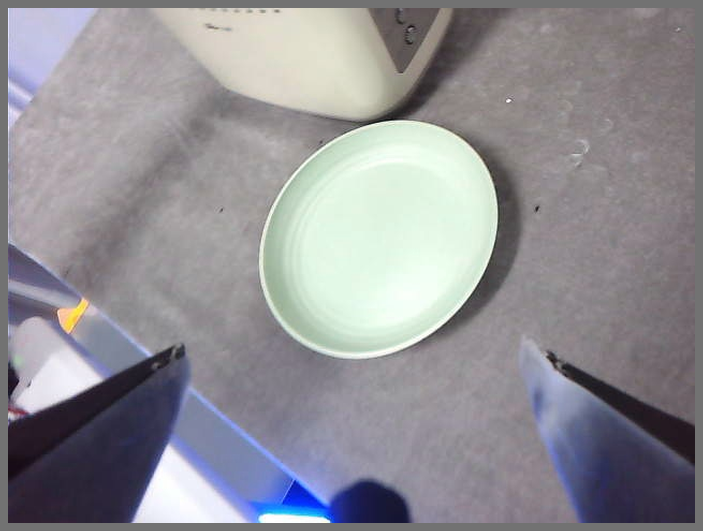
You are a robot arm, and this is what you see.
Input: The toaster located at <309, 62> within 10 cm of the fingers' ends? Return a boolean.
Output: false
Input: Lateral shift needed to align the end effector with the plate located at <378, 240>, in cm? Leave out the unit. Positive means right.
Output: 1.5
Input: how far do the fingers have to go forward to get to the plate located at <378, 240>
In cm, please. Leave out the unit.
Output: 25.6
